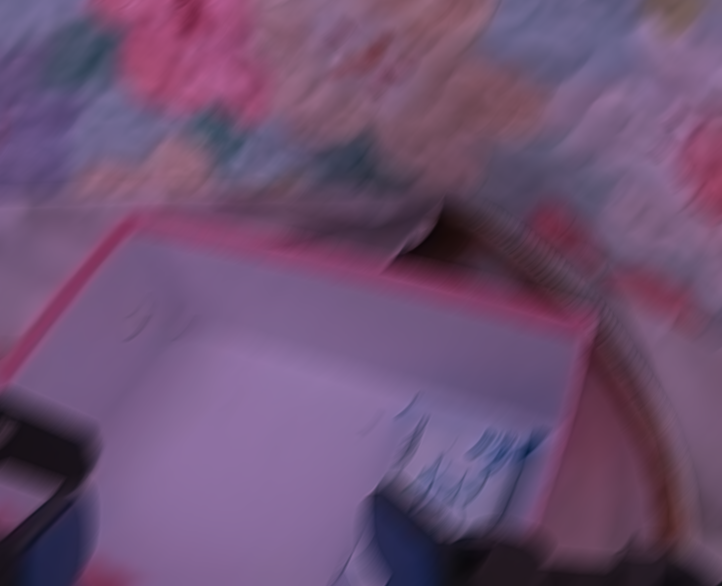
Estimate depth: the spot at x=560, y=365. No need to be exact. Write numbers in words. Thirty-eight centimetres
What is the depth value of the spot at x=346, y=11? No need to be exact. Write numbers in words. Thirty-one centimetres
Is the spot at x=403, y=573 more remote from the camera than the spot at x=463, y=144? No
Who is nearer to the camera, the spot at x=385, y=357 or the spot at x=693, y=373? The spot at x=693, y=373
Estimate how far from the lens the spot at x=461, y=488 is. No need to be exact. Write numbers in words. Thirty-nine centimetres
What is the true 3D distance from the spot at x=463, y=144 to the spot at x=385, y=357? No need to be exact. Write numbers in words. Sixteen centimetres
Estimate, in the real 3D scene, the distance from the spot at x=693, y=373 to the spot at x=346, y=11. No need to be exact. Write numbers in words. Twenty-three centimetres
